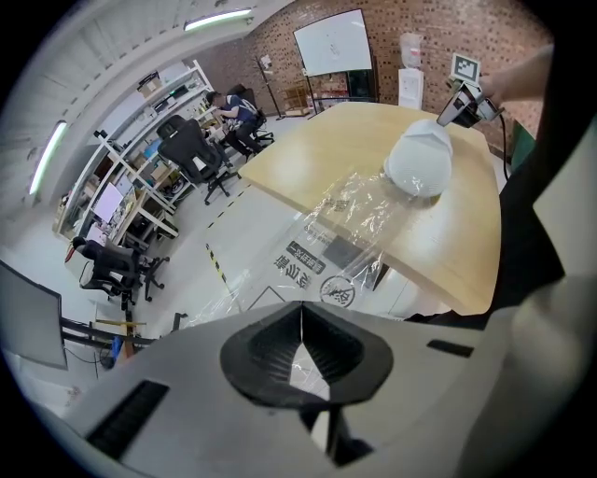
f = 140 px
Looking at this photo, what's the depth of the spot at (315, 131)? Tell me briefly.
The spot at (315, 131) lies at roughly 383 millimeters from the camera.
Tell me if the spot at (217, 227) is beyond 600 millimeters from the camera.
yes
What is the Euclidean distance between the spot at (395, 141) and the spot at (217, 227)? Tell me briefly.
Taking depth into account, the spot at (395, 141) and the spot at (217, 227) are 1691 millimeters apart.
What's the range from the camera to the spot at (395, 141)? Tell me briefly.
The range from the camera to the spot at (395, 141) is 262 millimeters.
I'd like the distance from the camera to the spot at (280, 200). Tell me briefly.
In camera coordinates, the spot at (280, 200) has a depth of 298 millimeters.
